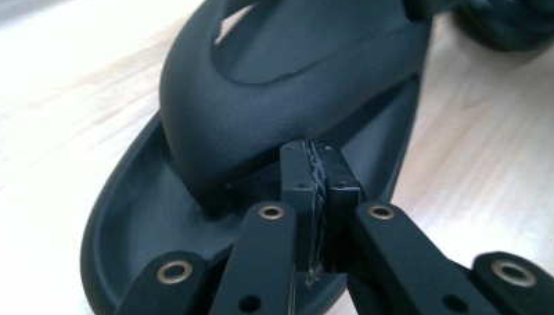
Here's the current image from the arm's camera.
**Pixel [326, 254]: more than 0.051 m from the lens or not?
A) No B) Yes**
B

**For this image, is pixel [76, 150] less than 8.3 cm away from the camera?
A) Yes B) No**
B

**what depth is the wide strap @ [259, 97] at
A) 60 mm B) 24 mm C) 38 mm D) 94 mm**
D

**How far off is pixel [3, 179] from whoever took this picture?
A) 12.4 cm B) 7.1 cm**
A

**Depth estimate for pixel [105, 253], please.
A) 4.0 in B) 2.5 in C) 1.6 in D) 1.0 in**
A

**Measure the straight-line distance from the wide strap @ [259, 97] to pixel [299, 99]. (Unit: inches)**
0.5 in

